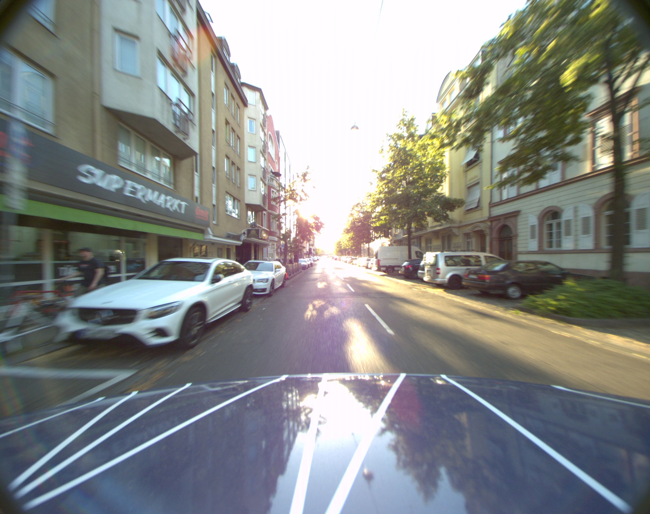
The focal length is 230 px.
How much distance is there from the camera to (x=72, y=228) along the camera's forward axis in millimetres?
5825

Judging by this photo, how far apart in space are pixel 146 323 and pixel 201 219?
9.29 metres

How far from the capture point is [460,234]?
20771 mm

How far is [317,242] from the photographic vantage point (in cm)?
5354

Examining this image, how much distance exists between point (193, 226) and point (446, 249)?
22.3 m

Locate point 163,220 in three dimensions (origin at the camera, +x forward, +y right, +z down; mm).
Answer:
(8909, -6343, -1526)

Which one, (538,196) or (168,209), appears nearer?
(168,209)

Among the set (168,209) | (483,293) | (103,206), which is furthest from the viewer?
(168,209)

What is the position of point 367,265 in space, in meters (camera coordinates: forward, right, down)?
(32.87, 5.92, 0.80)

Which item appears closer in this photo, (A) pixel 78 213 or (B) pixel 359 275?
(A) pixel 78 213

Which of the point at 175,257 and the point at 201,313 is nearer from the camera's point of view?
the point at 201,313

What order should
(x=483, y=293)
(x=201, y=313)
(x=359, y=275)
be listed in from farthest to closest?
1. (x=359, y=275)
2. (x=483, y=293)
3. (x=201, y=313)

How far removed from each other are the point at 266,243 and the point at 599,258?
23.5 meters

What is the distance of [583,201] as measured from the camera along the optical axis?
35.5 feet

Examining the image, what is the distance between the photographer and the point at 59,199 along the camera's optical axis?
545 centimetres

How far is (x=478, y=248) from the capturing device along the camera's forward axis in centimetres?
1849

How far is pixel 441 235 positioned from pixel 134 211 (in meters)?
25.0

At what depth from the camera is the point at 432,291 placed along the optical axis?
1127 cm

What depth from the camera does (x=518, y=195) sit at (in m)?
14.5

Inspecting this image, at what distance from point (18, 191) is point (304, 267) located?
84.8ft

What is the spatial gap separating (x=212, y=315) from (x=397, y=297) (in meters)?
7.30

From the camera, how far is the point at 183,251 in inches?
486

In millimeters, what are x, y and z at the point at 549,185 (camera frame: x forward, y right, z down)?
(12364, 12093, -3998)
